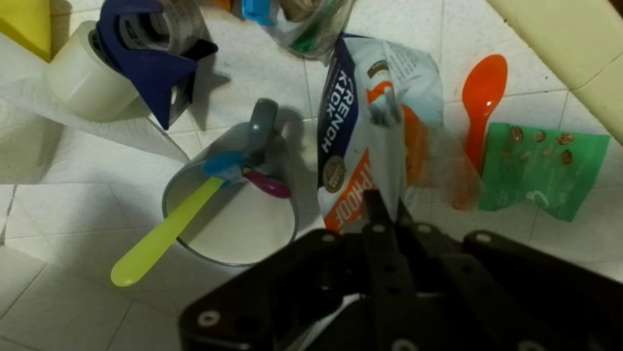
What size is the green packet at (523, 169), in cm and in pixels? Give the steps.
Physical span ≈ 9.9 cm
Opposite edges: (484, 165), (595, 179)
Span in pixels = √((595 - 484)² + (179 - 165)²) = 112 px
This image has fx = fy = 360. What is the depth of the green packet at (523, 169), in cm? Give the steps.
Distance = focal length × physical span / span in pixels = 360 × 9.9 / 112 = 31.8 cm
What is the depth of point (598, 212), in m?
0.373
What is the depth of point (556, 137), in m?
0.314
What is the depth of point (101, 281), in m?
0.459
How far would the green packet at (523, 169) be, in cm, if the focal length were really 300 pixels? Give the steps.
Distance = focal length × physical span / span in pixels = 300 × 9.9 / 112 = 26.5 cm
